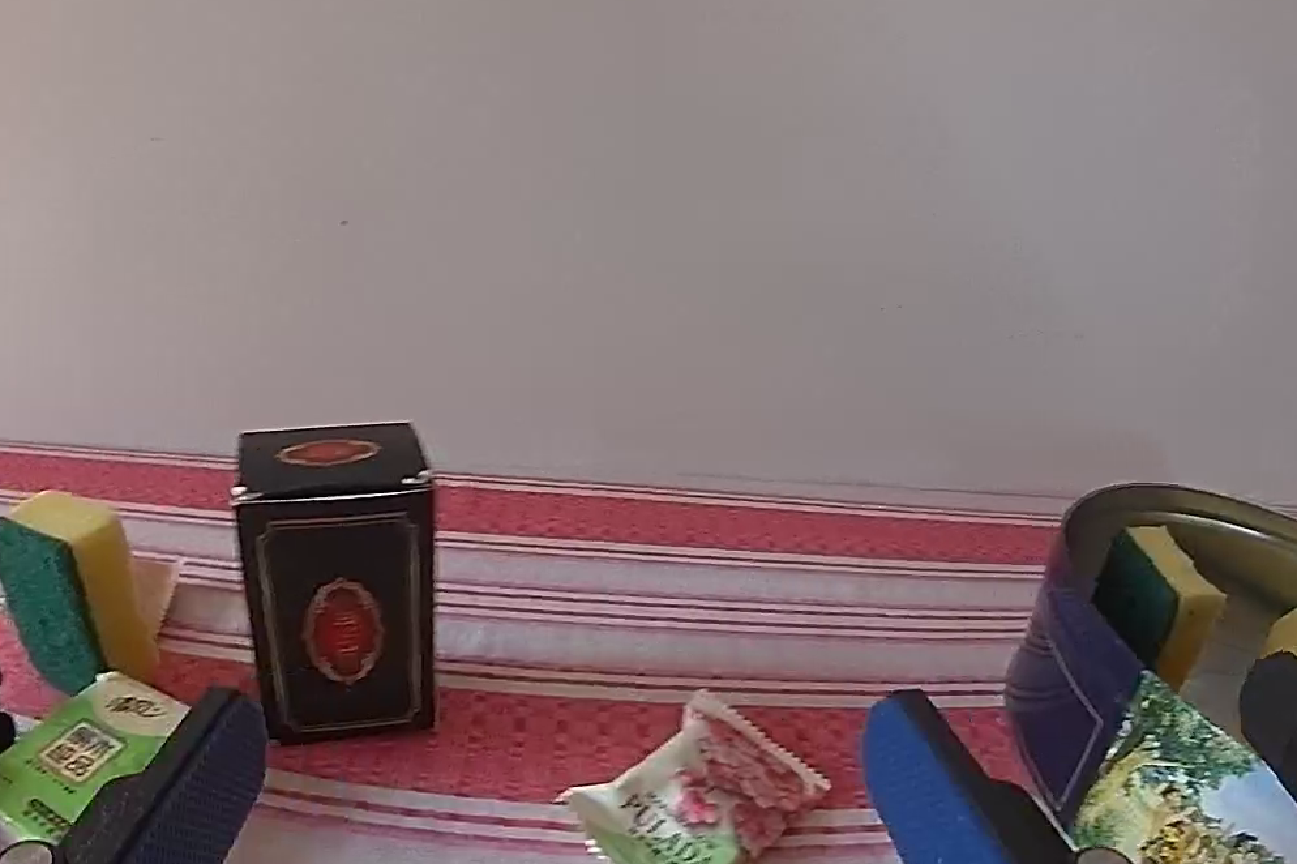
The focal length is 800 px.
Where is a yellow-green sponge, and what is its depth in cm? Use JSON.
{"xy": [69, 586], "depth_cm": 20.5}
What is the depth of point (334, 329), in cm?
42.3
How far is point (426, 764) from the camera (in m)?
0.232
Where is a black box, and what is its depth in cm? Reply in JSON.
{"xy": [337, 580], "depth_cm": 20.8}
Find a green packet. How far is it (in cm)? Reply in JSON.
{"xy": [76, 756], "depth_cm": 17.9}
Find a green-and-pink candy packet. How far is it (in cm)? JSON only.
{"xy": [689, 808], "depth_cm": 19.9}
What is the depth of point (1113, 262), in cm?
41.1
